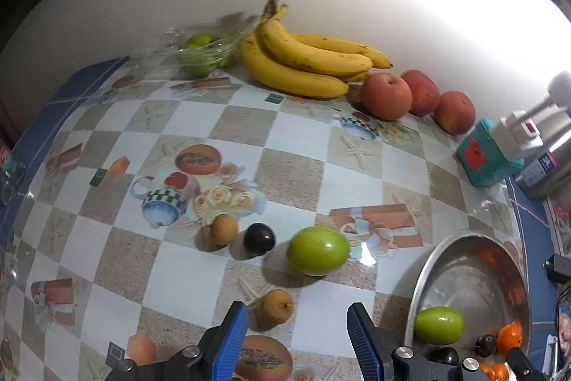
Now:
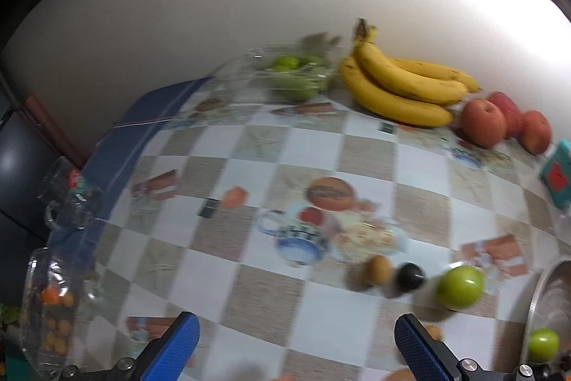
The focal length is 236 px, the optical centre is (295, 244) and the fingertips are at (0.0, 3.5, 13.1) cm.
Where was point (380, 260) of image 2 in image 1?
[224, 219]
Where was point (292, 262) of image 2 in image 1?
[152, 224]
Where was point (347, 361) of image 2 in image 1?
[193, 321]
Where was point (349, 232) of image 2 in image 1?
[207, 194]
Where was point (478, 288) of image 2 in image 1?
[342, 253]
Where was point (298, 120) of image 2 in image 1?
[190, 93]
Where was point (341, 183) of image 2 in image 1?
[209, 149]
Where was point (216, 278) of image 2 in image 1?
[95, 241]
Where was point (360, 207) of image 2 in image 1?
[222, 171]
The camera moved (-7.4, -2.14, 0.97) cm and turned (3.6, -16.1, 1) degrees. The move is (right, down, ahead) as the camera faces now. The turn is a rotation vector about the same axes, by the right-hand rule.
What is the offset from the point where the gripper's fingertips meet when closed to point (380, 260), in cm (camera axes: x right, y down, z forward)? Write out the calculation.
In image 1: (224, 219)
Lens distortion: too large to triangulate
Depth ≈ 18.3 cm
Right of the camera ≈ 7.0 cm
Down from the camera ≈ 1.3 cm
From the fingertips = (right, down, depth) − fingertips = (7.0, 1.3, 18.3) − (0.0, 3.5, 13.1) = (7.0, -2.2, 5.2) cm
If I closed now, would that point be between the fingertips? no
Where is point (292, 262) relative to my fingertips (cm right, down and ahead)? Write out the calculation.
In image 1: (152, 224)
Lens distortion: too large to triangulate
Depth ≈ 21.7 cm
Right of the camera = (x − centre x) × depth / focal length = (292 − 295) × 21.7 / 236 = -0.3 cm
Down from the camera = (y − centre y) × depth / focal length = (262 − 244) × 21.7 / 236 = 1.7 cm
From the fingertips = (right, down, depth) − fingertips = (-0.3, 1.7, 21.7) − (0.0, 3.5, 13.1) = (-0.3, -1.8, 8.6) cm
If I closed now, would that point be between the fingertips? no
